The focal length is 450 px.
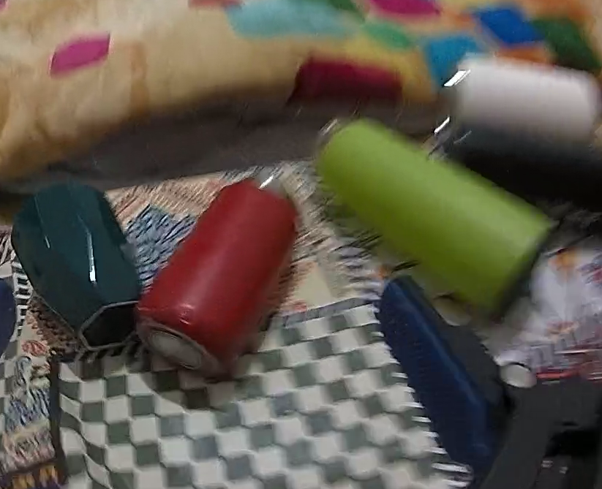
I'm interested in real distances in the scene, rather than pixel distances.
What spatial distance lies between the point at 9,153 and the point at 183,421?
0.486 metres

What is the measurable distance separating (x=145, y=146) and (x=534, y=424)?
53.6cm

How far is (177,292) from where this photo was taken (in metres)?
0.215

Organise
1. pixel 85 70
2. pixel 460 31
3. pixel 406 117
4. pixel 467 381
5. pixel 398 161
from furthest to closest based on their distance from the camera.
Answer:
pixel 460 31 → pixel 406 117 → pixel 85 70 → pixel 398 161 → pixel 467 381

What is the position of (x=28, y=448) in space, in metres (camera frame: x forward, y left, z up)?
(0.191, 0.133, -0.118)

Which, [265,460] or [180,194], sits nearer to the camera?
[265,460]

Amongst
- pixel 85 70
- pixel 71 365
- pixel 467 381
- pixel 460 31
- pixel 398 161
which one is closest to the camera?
pixel 467 381

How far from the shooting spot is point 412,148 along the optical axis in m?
0.295

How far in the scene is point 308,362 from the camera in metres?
0.251

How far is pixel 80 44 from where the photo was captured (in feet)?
1.749

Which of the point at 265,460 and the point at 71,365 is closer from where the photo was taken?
the point at 265,460

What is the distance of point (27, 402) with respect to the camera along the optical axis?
20.7 centimetres

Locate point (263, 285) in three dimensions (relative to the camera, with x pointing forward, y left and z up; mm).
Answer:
(248, 20, -23)

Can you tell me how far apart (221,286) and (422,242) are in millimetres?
123

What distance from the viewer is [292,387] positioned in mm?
240

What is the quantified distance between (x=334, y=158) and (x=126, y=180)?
0.401 meters

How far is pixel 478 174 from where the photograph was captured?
0.294 meters

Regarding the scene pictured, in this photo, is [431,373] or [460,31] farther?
[460,31]

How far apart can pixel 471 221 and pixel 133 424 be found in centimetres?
21.4

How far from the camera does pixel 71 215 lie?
0.235 meters

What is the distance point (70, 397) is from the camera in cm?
22.5

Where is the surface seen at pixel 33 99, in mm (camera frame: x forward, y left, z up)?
(499, 355, 186)

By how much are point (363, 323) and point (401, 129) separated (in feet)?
1.462
